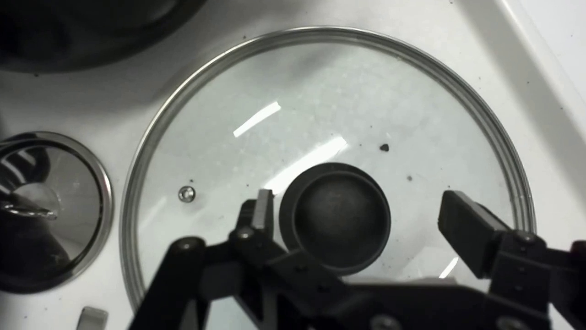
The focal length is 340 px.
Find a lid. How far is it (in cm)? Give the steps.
Pixel: (318, 95)
Endpoints: (130, 173), (513, 148)
Span in the image = √((513 - 130)² + (173 - 148)²) = 384 px
Real span ≈ 25.7 cm
Depth = focal length × real span / span in the image = 340 × 25.7 / 384 = 22.8 cm
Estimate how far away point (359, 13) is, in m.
0.242
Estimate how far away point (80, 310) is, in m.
0.217
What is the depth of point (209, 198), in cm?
22.4
